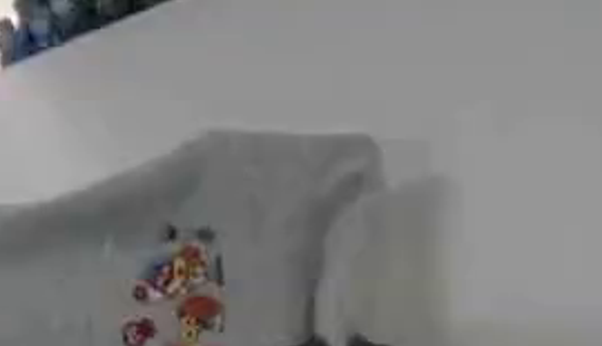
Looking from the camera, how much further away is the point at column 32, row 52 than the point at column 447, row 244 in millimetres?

1149 mm.

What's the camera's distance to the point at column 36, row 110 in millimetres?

469 mm.

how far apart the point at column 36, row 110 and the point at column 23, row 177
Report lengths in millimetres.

74 mm.

